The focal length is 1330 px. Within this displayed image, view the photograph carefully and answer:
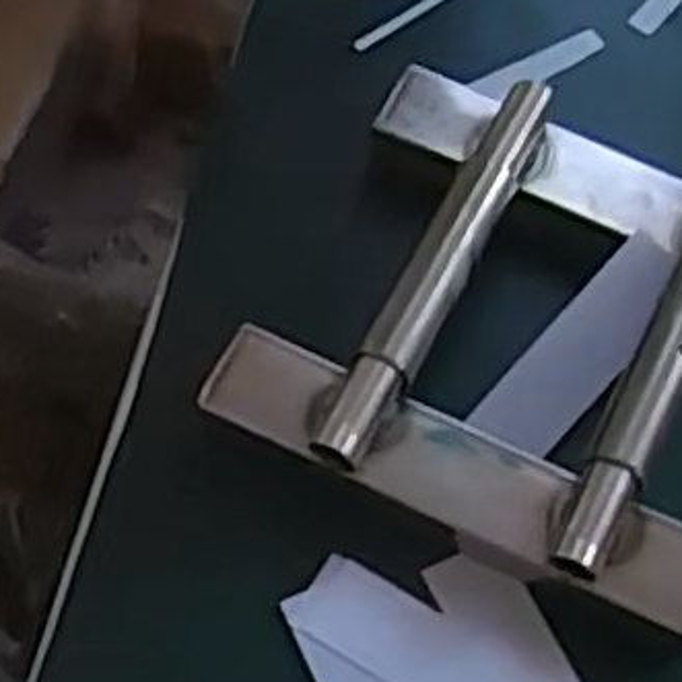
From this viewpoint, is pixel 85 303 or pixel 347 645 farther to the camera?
pixel 85 303

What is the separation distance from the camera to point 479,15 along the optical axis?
603 mm

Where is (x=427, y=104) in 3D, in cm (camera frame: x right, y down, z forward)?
(3.5, -9.6, 54.6)

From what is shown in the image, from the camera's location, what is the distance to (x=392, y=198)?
0.541 metres

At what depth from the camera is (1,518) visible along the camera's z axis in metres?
1.095

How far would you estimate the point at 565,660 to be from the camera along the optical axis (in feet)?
1.529

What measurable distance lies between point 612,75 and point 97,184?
2.260ft

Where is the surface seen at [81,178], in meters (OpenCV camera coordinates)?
(-0.228, -0.143, 1.198)

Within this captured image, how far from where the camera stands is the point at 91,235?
3.892 feet

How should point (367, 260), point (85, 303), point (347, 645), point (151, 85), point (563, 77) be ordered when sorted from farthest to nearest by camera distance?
point (151, 85), point (85, 303), point (563, 77), point (367, 260), point (347, 645)

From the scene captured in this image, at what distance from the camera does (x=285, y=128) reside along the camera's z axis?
0.577 meters

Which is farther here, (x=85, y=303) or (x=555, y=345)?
(x=85, y=303)

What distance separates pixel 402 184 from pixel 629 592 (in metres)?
0.190

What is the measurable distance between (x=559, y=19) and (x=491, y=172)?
122 mm

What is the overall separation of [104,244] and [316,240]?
67.6 centimetres

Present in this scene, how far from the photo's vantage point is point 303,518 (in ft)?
1.617

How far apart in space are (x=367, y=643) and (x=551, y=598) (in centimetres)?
6.8

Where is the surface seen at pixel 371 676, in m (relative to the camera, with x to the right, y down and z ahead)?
(0.011, 0.118, 0.464)

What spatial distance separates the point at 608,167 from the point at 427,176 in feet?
0.241

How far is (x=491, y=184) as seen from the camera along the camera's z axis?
20.32 inches

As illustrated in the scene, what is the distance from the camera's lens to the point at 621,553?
1.509 ft

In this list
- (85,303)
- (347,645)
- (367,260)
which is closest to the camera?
(347,645)

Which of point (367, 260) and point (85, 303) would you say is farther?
point (85, 303)
